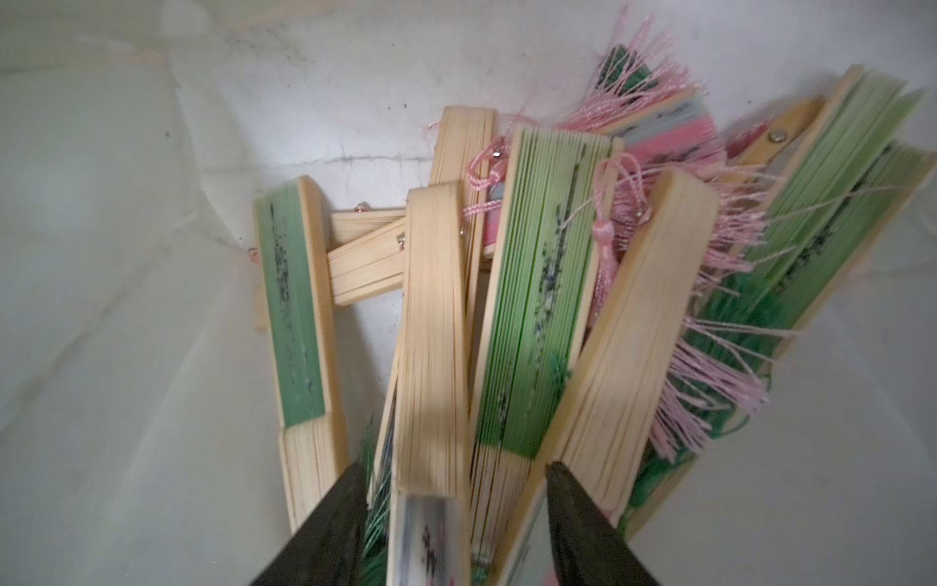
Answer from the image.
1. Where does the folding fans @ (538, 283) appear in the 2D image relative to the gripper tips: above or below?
In the 2D image, the folding fans @ (538, 283) is above the gripper tips.
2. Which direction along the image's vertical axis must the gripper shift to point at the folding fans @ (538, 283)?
Head up to aim at the folding fans @ (538, 283).
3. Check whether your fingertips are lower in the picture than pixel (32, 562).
No.
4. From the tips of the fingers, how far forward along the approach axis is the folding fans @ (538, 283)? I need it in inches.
The folding fans @ (538, 283) is 1.8 inches ahead.
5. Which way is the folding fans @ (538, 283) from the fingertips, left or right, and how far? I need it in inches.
Just about 1.1 inches right.
